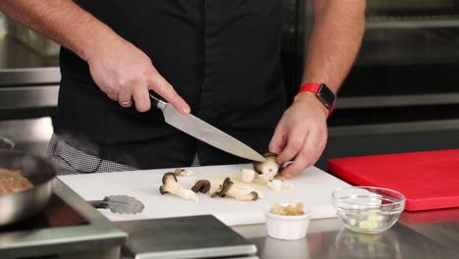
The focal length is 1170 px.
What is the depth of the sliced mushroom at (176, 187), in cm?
167.6
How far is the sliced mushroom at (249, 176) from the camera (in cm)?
178.2
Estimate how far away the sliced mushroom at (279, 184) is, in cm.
176.3
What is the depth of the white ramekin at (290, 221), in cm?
151.5
